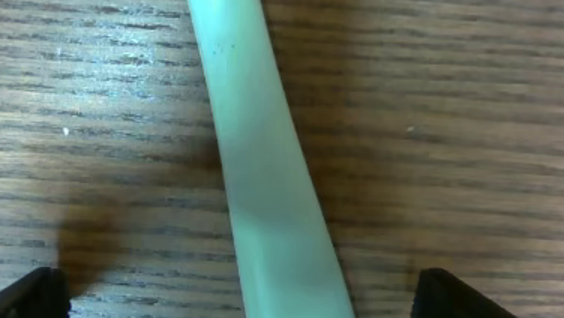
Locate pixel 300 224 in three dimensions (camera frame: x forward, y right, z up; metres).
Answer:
(0.096, 0.003, -0.012)

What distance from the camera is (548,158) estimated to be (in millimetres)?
100

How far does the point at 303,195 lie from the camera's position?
0.312 feet

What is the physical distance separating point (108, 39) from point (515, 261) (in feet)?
0.30

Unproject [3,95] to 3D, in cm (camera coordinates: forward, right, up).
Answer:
(8.5, -5.2, 1.2)

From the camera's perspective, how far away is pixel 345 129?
0.308ft

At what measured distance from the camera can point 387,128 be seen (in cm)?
9.5

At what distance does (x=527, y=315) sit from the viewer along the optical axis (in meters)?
0.11

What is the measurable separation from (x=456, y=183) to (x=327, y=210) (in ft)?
0.09

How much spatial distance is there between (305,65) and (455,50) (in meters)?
0.03

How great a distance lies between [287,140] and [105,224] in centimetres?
4.0

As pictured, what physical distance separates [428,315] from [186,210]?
49 mm

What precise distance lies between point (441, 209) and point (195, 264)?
0.05 metres

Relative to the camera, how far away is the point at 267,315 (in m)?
0.10

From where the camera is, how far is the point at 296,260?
3.78 inches

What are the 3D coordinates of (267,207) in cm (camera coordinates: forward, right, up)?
(9.4, -0.3, -0.9)

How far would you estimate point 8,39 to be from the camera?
82mm

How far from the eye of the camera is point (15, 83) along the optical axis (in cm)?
8.5
